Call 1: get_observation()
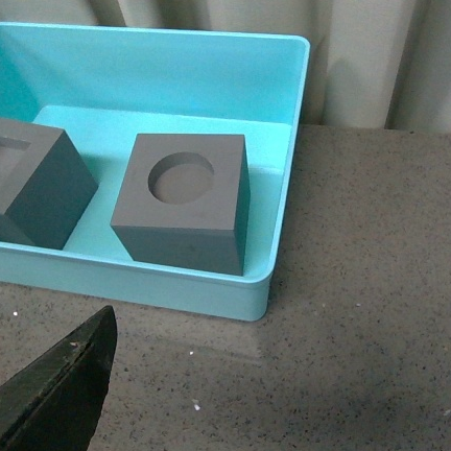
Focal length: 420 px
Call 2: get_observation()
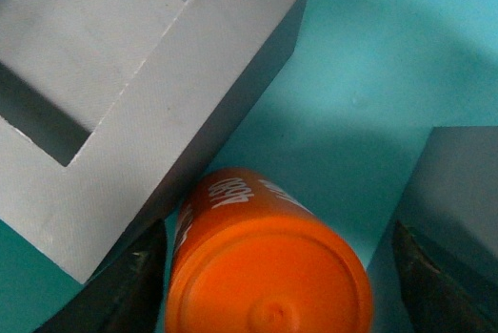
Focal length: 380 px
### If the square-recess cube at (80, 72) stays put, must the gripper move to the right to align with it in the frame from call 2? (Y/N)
N

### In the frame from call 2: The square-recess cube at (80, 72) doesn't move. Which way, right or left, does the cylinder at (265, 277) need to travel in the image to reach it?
Left

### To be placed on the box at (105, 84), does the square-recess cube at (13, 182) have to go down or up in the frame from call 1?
Up

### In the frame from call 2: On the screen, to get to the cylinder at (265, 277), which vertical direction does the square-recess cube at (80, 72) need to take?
Down

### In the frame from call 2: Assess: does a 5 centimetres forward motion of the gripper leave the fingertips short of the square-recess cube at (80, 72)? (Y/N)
N

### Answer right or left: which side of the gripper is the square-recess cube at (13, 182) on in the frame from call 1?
Left

